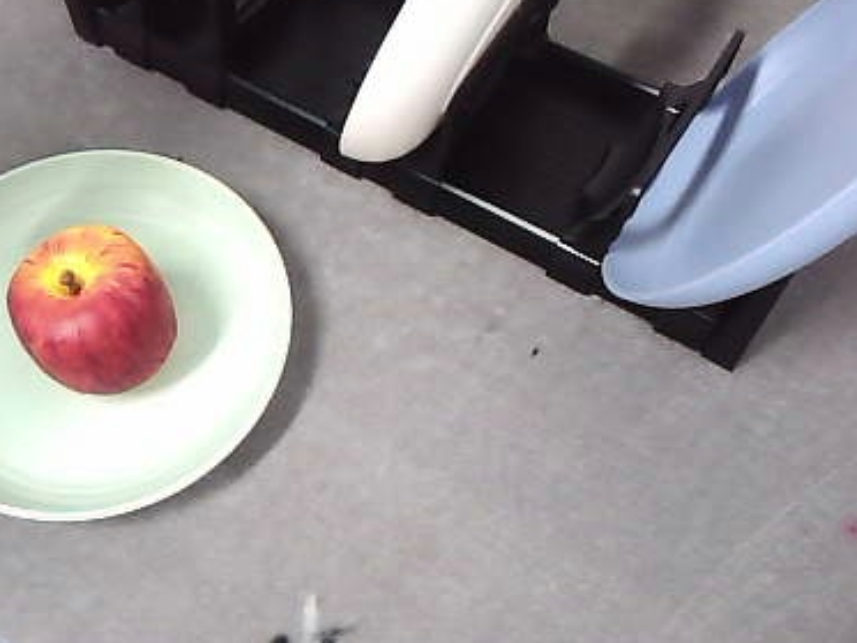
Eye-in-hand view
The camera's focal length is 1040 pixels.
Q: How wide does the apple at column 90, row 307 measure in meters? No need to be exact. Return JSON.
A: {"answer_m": 0.07}
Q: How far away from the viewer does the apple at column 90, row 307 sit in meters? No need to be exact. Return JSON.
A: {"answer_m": 0.45}
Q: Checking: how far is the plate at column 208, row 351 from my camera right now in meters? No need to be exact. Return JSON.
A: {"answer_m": 0.51}
